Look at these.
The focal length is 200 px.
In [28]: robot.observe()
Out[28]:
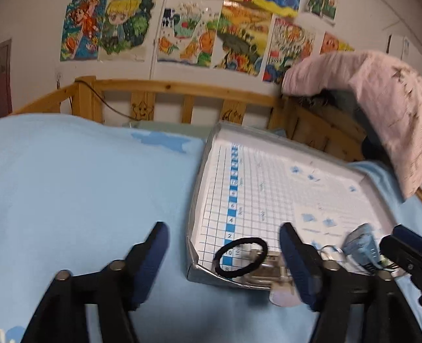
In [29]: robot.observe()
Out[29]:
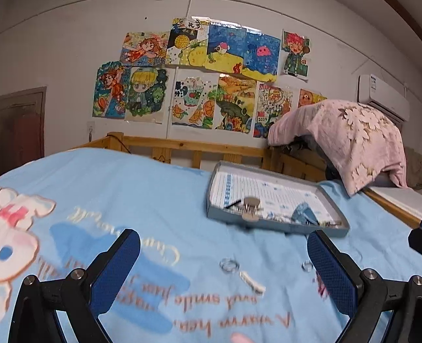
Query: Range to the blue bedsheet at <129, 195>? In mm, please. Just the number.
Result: 364
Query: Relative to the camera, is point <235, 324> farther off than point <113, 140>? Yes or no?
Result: No
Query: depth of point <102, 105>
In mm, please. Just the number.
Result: 1144
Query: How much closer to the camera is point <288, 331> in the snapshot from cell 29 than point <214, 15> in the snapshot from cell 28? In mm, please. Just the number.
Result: 573
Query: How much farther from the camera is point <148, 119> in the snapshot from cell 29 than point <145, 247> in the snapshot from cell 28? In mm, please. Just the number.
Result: 1126
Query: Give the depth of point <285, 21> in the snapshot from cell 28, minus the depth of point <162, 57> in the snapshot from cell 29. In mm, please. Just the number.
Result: -339
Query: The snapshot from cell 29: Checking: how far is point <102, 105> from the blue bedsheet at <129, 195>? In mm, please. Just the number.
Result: 1076
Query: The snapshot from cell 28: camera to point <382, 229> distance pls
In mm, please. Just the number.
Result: 264
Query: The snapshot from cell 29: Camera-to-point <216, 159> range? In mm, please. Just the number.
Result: 1305
